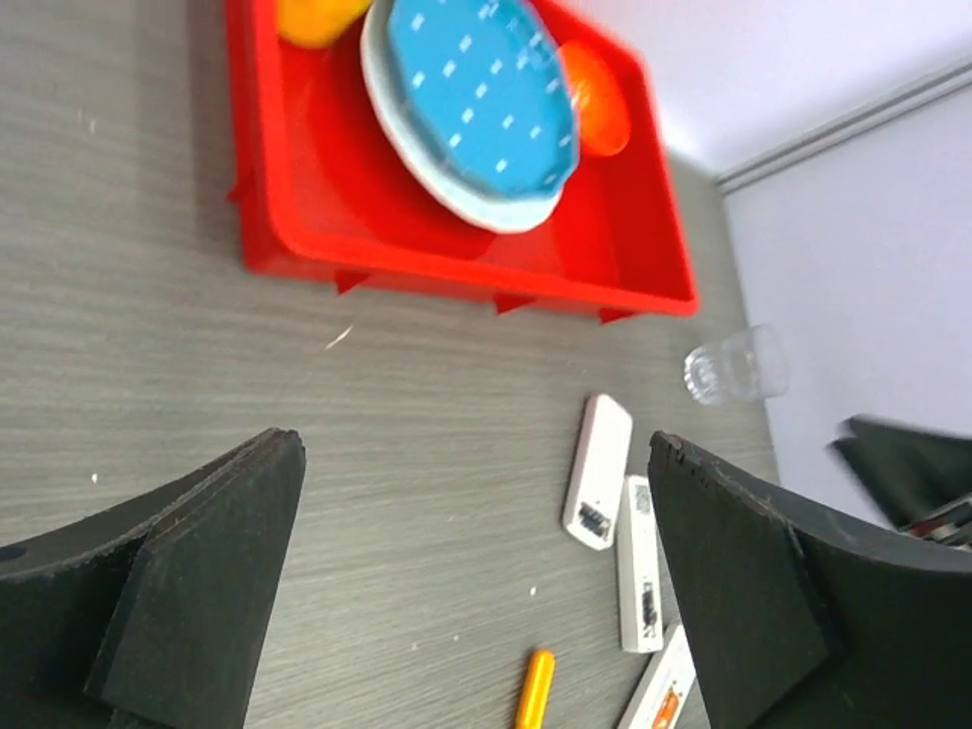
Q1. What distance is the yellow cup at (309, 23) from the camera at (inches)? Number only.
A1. 15

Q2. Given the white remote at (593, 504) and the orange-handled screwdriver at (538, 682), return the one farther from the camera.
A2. white remote

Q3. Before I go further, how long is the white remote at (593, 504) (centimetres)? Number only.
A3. 13

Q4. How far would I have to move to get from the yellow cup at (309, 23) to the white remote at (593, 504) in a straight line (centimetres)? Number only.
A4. 42

